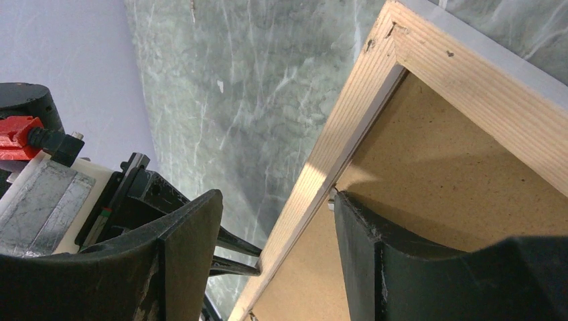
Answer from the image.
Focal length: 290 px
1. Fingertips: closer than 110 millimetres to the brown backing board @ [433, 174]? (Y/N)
Y
